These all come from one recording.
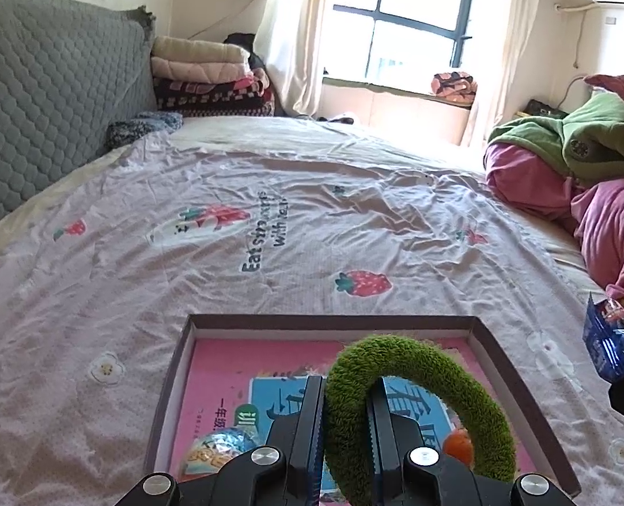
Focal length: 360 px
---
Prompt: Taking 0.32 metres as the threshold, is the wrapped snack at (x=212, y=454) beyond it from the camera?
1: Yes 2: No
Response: 2: No

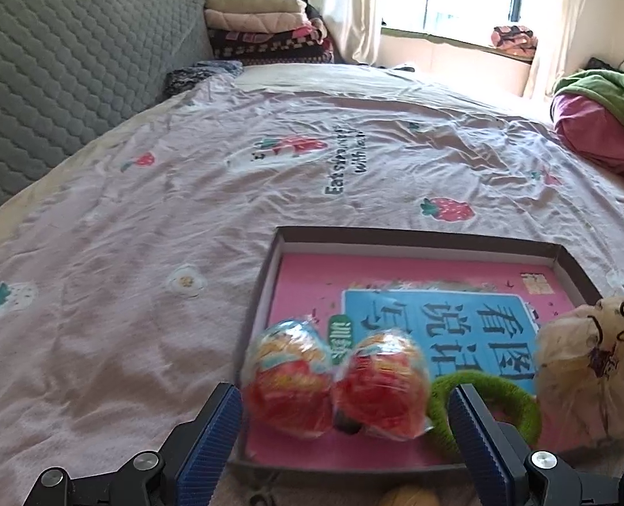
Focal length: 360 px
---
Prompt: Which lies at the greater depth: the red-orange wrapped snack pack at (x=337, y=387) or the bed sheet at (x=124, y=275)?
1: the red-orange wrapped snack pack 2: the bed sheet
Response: 2: the bed sheet

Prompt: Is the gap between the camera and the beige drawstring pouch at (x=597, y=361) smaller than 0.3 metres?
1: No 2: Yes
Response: 2: Yes

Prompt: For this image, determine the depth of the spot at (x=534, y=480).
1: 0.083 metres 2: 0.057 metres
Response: 2: 0.057 metres

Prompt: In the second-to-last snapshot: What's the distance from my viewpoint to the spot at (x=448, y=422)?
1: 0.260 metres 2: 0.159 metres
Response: 1: 0.260 metres

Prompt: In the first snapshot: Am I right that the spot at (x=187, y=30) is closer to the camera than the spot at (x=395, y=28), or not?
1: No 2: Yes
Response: 2: Yes

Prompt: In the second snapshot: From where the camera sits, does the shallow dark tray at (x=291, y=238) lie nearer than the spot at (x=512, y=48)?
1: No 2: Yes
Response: 2: Yes

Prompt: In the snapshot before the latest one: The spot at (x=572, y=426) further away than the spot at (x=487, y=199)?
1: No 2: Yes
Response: 1: No

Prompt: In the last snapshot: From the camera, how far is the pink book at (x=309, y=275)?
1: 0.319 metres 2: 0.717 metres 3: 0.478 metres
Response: 1: 0.319 metres

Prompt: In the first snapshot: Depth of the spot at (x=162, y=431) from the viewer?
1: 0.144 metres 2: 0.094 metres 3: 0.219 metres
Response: 3: 0.219 metres

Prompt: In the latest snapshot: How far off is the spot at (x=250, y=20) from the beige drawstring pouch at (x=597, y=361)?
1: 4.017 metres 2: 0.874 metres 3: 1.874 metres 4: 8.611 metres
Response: 3: 1.874 metres

